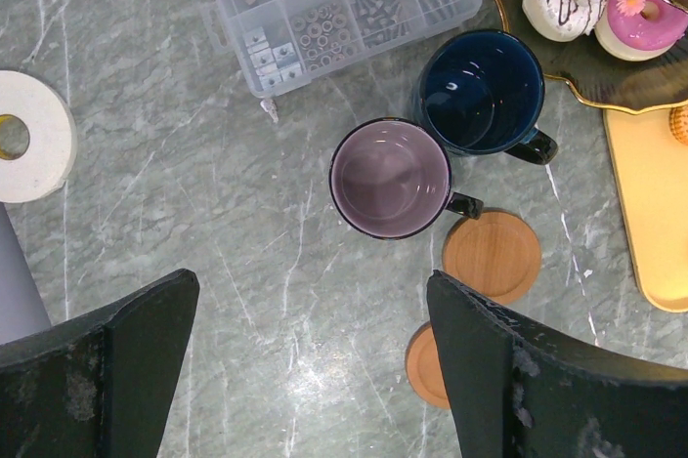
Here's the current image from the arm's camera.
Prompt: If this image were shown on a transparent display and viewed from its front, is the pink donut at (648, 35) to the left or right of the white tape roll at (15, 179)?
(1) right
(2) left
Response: (1)

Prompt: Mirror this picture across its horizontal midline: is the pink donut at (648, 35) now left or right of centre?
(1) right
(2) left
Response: (1)

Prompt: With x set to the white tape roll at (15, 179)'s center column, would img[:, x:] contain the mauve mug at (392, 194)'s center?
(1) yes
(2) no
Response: (1)

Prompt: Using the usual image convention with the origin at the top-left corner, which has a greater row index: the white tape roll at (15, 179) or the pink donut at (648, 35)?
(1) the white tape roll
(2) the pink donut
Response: (1)

